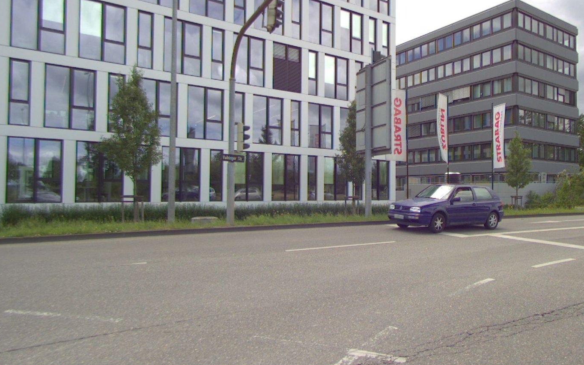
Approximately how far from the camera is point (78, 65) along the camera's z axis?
22.4 m

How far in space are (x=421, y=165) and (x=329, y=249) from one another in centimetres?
4752

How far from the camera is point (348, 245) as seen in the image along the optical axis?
925cm

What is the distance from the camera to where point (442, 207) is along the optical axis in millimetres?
12406

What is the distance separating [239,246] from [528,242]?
6.77 metres

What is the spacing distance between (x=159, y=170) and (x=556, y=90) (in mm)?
45409

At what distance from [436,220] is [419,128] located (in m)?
44.5

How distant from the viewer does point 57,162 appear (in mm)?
21748

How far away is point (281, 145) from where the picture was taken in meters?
27.8

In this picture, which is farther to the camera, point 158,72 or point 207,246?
point 158,72

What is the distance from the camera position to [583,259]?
758 centimetres

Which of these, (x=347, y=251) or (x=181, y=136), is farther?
(x=181, y=136)

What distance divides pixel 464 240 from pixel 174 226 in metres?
7.31

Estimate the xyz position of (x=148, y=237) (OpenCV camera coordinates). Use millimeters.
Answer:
(-3271, 1220, 10103)

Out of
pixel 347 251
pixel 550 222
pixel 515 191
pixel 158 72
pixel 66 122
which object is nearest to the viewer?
pixel 347 251

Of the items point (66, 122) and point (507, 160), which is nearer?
point (66, 122)

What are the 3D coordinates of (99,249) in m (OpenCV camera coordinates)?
(-3.68, 1.25, 8.59)

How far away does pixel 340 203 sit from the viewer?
94.5 ft

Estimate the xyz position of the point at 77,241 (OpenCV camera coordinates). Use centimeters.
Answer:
(-455, 121, 954)

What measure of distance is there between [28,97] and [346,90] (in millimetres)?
19060

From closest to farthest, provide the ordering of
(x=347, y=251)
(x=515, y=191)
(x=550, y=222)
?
(x=347, y=251)
(x=550, y=222)
(x=515, y=191)

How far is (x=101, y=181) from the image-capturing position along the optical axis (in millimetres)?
27558

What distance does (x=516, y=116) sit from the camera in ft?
140
